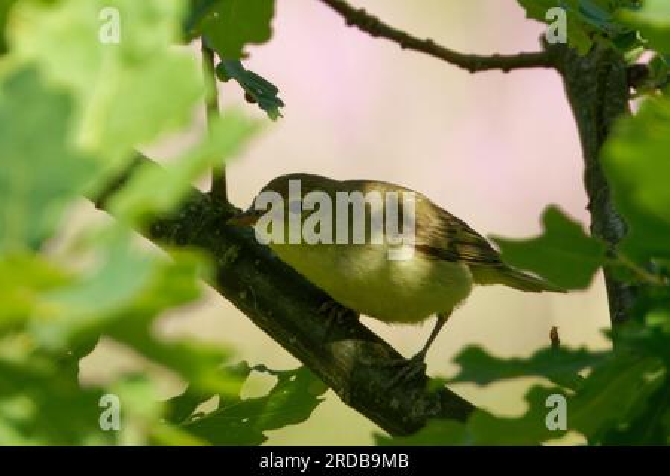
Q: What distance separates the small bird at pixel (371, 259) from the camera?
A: 67.0 centimetres
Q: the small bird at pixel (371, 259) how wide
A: 4.7 centimetres
